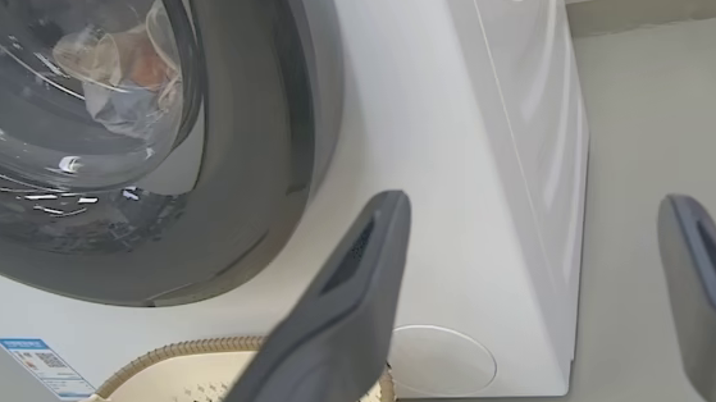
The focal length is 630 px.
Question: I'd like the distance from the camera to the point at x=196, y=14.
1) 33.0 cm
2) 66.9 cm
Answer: 1

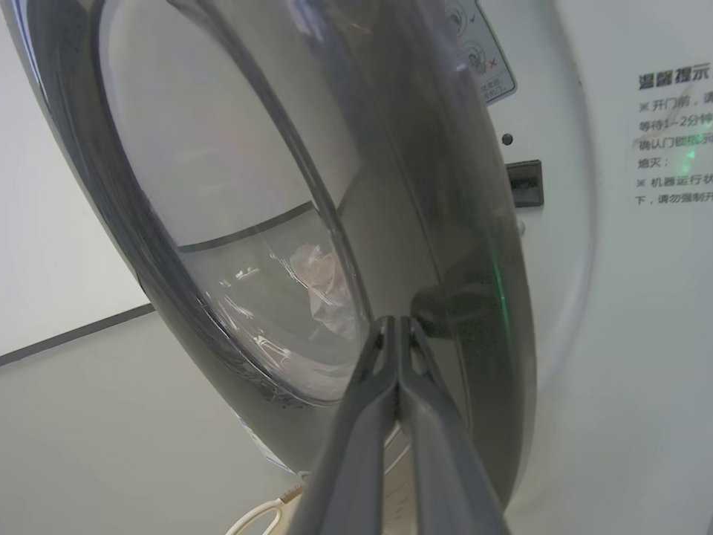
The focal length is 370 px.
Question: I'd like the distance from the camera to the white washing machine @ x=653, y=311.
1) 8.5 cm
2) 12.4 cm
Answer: 2

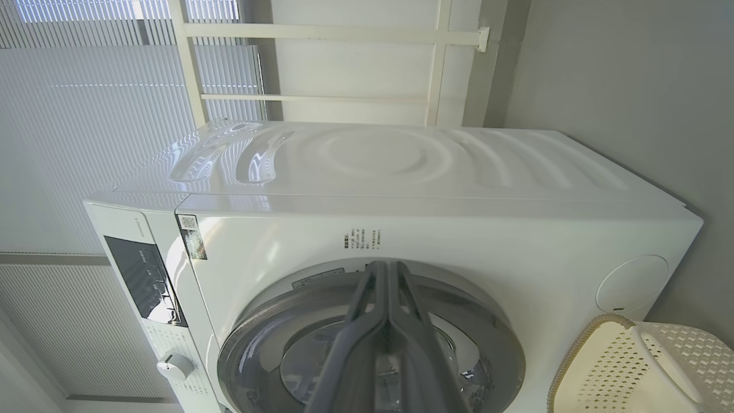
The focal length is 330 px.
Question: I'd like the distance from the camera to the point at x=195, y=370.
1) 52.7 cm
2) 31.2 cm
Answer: 1

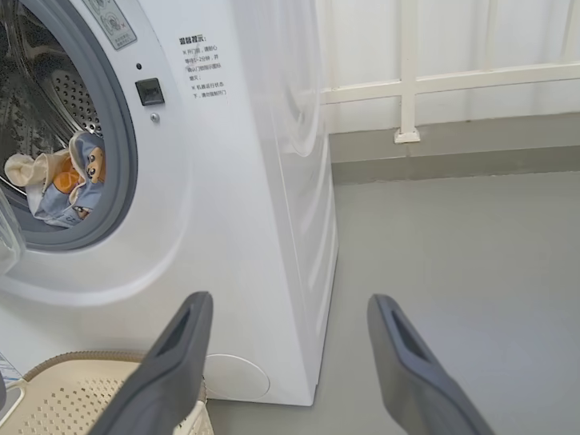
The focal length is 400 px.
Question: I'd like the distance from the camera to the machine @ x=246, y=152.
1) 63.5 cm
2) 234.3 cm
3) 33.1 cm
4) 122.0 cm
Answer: 3

